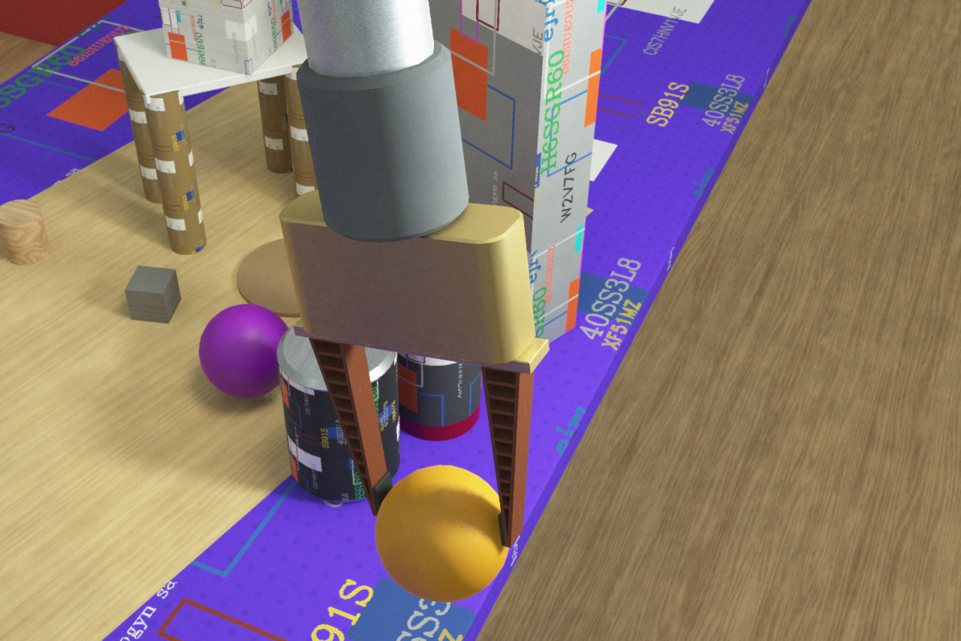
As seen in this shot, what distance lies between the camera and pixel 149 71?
90.9 centimetres

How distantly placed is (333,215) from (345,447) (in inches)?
11.75

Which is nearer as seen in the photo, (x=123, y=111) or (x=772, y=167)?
(x=123, y=111)

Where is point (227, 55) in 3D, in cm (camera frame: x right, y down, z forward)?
(-19.2, -20.1, 90.2)

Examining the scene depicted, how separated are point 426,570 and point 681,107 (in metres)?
0.74

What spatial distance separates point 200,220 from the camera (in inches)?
38.21

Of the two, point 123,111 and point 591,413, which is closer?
point 591,413

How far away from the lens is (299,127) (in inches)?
37.77

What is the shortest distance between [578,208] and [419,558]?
1.188 ft

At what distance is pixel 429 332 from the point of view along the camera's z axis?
0.50 metres

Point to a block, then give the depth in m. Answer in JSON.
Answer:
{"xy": [153, 294], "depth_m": 0.898}

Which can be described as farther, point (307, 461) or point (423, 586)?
point (307, 461)

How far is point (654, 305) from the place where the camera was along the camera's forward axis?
2415 mm

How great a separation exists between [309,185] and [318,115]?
0.55 meters

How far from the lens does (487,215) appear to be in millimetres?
484

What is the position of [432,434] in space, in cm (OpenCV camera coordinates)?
(-3.3, 7.9, 82.5)

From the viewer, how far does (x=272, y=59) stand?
0.93 m

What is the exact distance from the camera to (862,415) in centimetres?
218.9
